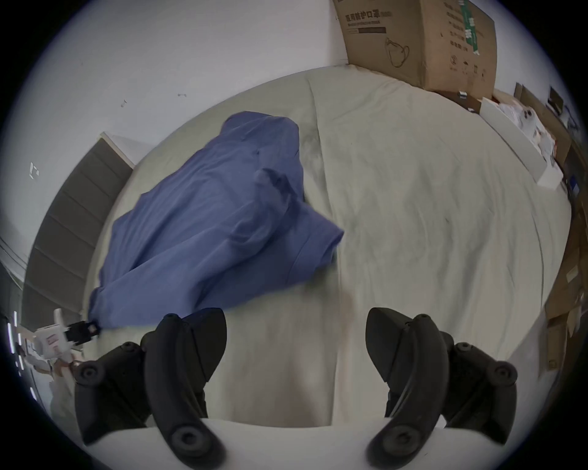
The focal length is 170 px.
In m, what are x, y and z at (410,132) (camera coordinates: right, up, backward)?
(0.203, 0.179, -0.224)

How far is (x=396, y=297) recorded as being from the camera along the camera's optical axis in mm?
130

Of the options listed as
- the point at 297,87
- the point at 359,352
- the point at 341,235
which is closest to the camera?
the point at 359,352

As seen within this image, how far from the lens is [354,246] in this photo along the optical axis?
163 millimetres

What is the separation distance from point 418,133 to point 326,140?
17.2cm

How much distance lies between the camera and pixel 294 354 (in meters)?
0.130

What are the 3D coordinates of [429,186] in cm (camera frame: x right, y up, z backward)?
(17.1, 6.1, -17.0)

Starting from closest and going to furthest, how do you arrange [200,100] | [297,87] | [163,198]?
[163,198] → [297,87] → [200,100]

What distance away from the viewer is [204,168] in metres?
0.314

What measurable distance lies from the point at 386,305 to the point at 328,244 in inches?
3.16

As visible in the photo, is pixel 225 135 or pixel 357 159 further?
pixel 225 135

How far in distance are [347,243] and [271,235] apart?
0.082 meters

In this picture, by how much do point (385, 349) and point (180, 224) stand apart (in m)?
0.316

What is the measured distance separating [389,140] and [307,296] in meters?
0.260

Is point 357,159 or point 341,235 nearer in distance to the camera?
point 341,235

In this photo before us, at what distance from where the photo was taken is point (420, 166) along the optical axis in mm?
187

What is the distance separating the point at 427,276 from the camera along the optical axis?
0.426 feet

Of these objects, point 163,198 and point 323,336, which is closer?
point 323,336

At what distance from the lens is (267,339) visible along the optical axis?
142mm

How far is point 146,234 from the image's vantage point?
0.277 m

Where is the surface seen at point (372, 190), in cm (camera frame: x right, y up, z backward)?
(9.3, 5.4, -18.9)

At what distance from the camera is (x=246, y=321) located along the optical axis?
0.155 meters

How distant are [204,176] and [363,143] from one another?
29.1 cm
